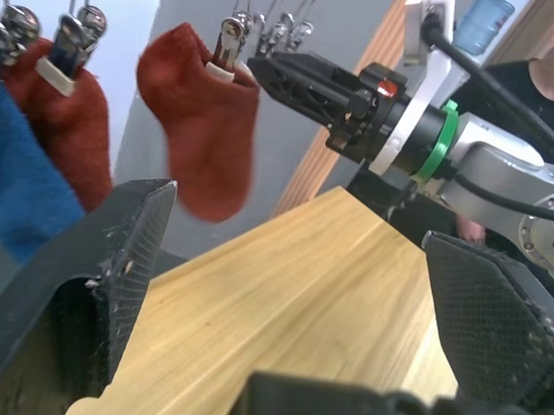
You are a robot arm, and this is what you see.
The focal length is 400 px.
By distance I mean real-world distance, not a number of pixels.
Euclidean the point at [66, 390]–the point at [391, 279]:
0.503 meters
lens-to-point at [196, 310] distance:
0.405 meters
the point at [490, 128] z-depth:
0.244 meters
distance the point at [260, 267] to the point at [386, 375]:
0.184 meters
